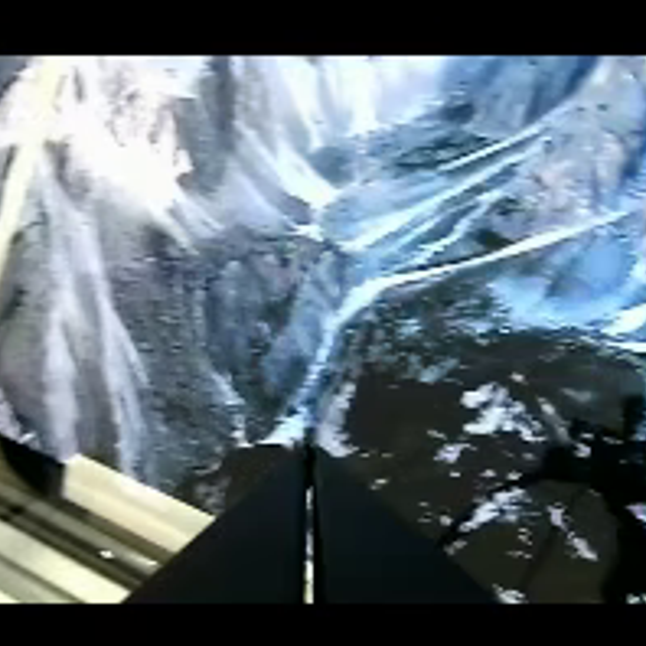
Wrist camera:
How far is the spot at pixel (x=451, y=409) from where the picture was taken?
It's about 49.6 cm away.
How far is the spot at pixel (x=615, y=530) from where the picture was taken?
It's about 45.7 cm away.
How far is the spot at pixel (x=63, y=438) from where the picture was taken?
It's about 59.6 cm away.
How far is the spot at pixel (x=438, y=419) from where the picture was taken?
It's about 49.8 cm away.
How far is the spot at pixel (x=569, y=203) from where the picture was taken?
It's about 48.3 cm away.
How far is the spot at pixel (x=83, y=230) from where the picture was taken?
It's about 60.7 cm away.
